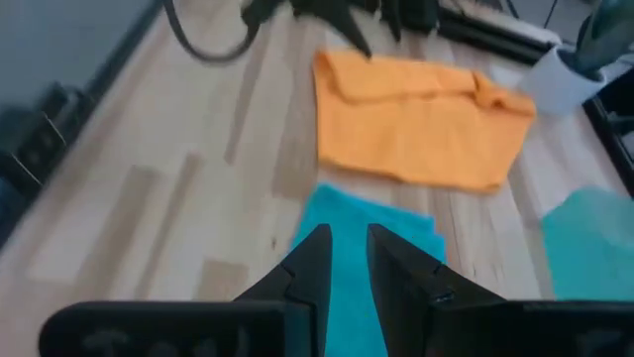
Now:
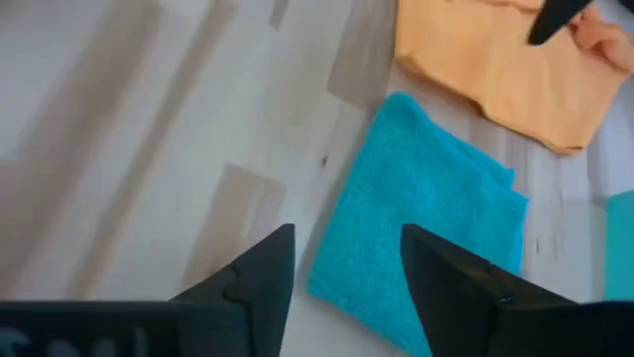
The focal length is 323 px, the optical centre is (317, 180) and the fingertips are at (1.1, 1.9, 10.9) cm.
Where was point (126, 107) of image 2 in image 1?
[139, 234]
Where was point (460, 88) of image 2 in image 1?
[373, 168]
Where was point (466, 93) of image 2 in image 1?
[379, 170]
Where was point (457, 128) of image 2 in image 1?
[380, 197]
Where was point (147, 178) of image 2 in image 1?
[155, 277]
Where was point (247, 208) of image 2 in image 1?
[222, 287]
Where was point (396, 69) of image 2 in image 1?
[322, 168]
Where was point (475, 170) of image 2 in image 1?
[392, 223]
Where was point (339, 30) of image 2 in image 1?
[275, 153]
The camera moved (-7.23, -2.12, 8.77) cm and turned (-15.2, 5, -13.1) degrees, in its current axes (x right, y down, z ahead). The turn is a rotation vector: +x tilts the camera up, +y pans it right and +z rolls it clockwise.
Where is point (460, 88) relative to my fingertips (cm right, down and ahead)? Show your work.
In image 1: (373, 168)
Lens distortion: small
Corrected for the turn = (373, 168) rotated by (15.2, -5, 13.1) degrees = (357, 91)
Shift in x = 357 - 460 = -103 px
Pixels from centre = 357 - 317 = 40 px
Depth = (focal length * move right - pixels from centre * move ahead) / shift = (323 * (-7.23) - 40 * 8.77) / (-103) = (-2335.29 - 350.8) / (-103) = -2686.09 / (-103) = 26.1 cm
Right of the camera = (x - centre x) * depth / focal length = (460 - 317) * 26.1 / 323 = 11.6 cm
Down from the camera = (y - centre y) * depth / focal length = (88 - 180) * 26.1 / 323 = -7.4 cm
From the fingertips = (right, down, depth) - fingertips = (11.6, -7.4, 26.1) - (1.1, 1.9, 10.9) = (10.5, -9.3, 15.2) cm
Between the fingers? no
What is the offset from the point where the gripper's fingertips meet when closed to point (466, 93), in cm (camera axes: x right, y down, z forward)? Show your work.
In image 1: (379, 170)
Lens distortion: small
Corrected for the turn = (379, 170) rotated by (15.2, -5, 13.1) degrees = (363, 95)
Shift in x = 363 - 466 = -103 px
Pixels from centre = 363 - 317 = 46 px
Depth = (focal length * move right - pixels from centre * move ahead) / shift = (323 * (-7.23) - 46 * 8.77) / (-103) = (-2335.29 - 403.42) / (-103) = -2738.71 / (-103) = 26.6 cm
Right of the camera = (x - centre x) * depth / focal length = (466 - 317) * 26.6 / 323 = 12.3 cm
Down from the camera = (y - centre y) * depth / focal length = (93 - 180) * 26.6 / 323 = -7.2 cm
From the fingertips = (right, down, depth) - fingertips = (12.3, -7.2, 26.6) - (1.1, 1.9, 10.9) = (11.2, -9.1, 15.7) cm
Between the fingers? no
